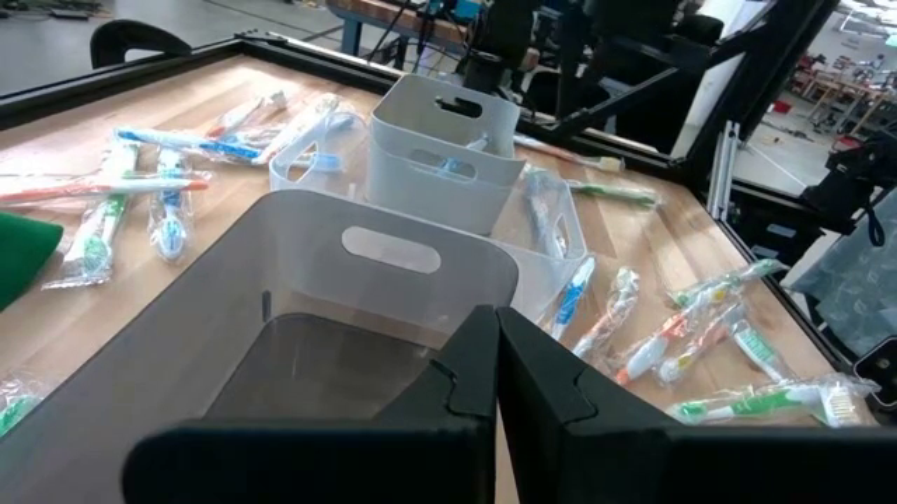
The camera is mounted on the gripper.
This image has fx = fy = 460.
Q1. From the fingertips, how far forward (along the gripper axis) is the toothbrush at (571, 300)?
A1. Roughly 24.9 cm.

Q2. In the left-right direction, how far is the toothbrush at (571, 300) from the fingers?
A2. Right: 8.9 cm.

